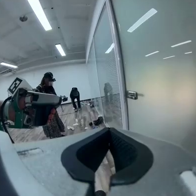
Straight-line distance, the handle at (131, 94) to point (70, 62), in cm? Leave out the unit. 468.4
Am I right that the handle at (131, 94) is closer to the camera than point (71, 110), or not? yes
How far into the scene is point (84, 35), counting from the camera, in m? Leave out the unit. 2.922
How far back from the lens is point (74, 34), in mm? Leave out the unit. 2748
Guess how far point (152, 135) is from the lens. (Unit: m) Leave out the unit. 0.472
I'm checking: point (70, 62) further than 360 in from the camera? no
